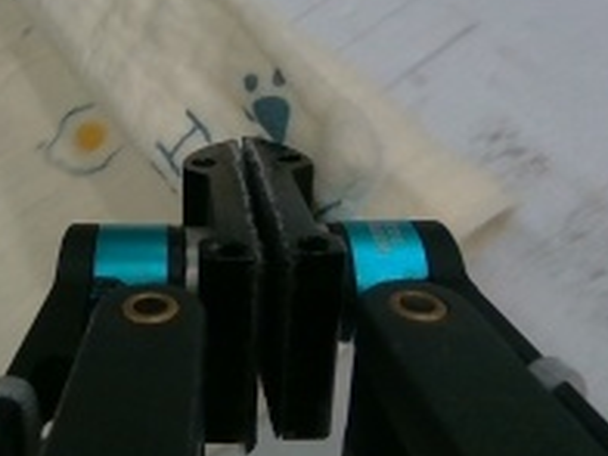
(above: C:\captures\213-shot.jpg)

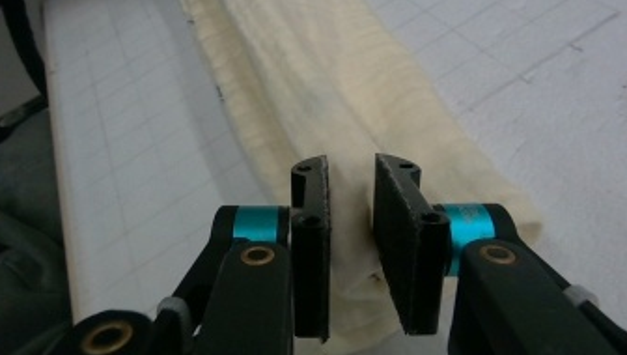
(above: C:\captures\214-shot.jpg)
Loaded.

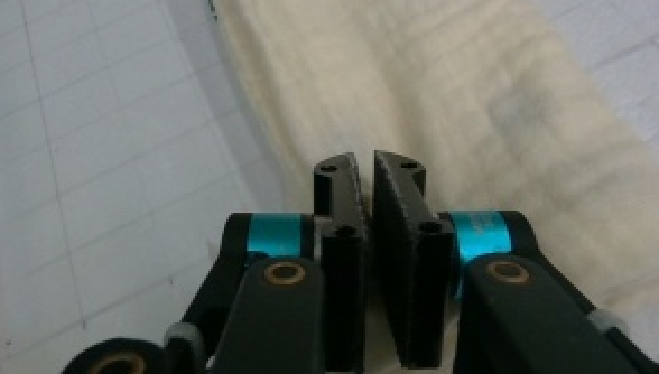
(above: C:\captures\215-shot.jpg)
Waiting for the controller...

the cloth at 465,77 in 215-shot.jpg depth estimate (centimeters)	14
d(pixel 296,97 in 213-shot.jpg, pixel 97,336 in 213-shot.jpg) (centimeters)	12
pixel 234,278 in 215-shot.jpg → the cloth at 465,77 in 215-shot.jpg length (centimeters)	9
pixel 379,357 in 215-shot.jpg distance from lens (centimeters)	9
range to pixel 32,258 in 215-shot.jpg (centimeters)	13
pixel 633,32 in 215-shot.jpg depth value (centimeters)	14
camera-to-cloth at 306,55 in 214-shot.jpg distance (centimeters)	17
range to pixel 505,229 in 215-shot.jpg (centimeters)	8
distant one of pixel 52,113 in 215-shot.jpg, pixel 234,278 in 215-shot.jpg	pixel 52,113 in 215-shot.jpg
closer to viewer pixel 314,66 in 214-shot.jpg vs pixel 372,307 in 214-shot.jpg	pixel 372,307 in 214-shot.jpg
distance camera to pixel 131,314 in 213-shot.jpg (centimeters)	7
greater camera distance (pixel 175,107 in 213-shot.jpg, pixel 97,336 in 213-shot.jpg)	pixel 175,107 in 213-shot.jpg
